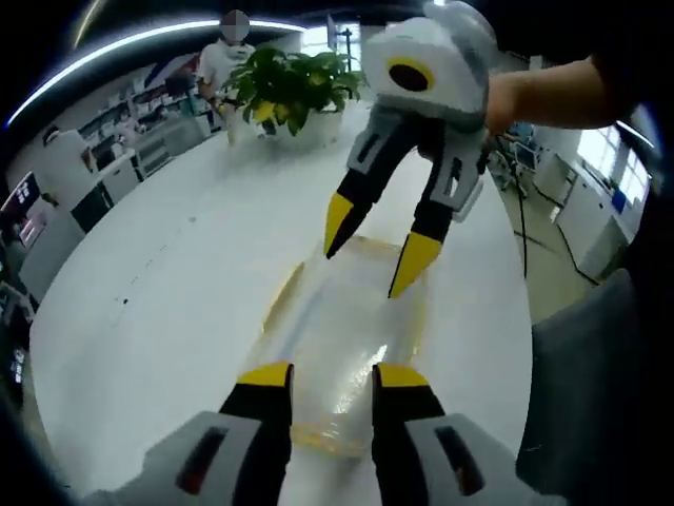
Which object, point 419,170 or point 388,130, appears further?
point 419,170

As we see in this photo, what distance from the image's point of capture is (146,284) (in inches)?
10.64

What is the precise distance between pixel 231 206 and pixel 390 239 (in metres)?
0.303

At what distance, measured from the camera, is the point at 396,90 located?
0.333ft

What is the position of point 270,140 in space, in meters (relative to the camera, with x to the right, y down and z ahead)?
(-0.220, -0.411, 0.663)

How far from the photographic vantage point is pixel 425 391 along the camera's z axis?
78 mm

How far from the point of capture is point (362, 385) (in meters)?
0.187

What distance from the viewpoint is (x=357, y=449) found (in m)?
0.144

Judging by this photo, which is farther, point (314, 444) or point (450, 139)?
point (314, 444)

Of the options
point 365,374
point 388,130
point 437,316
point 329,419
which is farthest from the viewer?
point 437,316

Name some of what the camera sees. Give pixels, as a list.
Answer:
- clear container (348, 327)
- person (223, 58)

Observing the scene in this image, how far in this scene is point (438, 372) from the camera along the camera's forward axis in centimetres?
18.9

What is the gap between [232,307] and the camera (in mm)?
246

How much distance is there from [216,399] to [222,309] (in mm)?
111

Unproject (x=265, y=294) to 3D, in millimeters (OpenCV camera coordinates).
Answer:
(-83, 41, 259)

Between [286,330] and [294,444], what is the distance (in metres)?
0.122

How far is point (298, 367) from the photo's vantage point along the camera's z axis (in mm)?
201

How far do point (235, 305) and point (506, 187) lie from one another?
10.819 feet
